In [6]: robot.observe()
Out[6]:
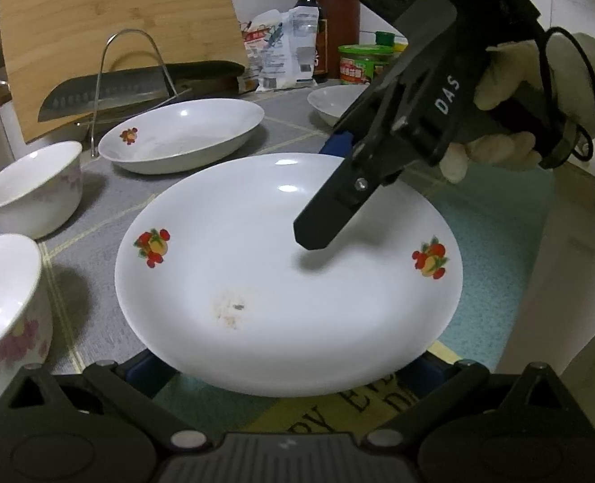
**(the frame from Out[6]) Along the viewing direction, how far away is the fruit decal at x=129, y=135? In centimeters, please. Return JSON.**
{"answer_cm": 34.5}

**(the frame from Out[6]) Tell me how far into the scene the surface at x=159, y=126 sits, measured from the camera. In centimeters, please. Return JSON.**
{"answer_cm": 37.3}

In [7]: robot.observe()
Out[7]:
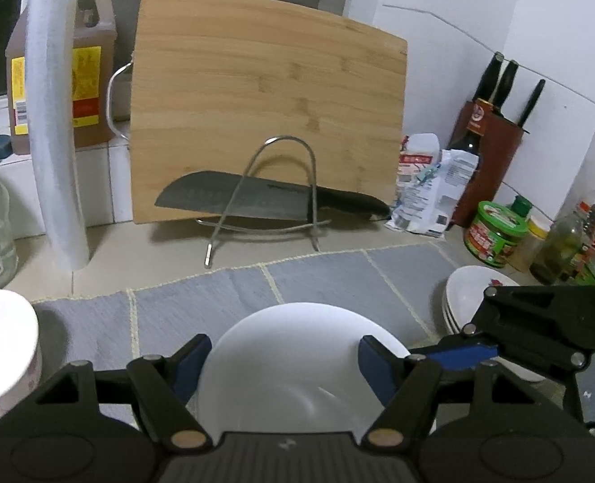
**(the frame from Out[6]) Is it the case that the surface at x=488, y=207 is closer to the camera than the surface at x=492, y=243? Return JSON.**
{"answer": false}

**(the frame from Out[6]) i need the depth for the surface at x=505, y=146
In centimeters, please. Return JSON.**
{"answer_cm": 16.8}

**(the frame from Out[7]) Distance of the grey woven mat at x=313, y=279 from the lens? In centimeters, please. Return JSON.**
{"answer_cm": 38.5}

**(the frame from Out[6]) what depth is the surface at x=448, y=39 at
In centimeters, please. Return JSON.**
{"answer_cm": 11.7}

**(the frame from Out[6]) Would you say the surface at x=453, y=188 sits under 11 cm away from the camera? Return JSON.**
{"answer": false}

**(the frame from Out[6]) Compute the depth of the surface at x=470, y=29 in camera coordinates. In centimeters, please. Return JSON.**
{"answer_cm": 11.8}

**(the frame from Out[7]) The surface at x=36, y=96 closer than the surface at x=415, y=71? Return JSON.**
{"answer": true}

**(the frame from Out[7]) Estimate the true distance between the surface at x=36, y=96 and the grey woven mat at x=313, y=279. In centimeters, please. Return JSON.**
{"answer_cm": 34.7}

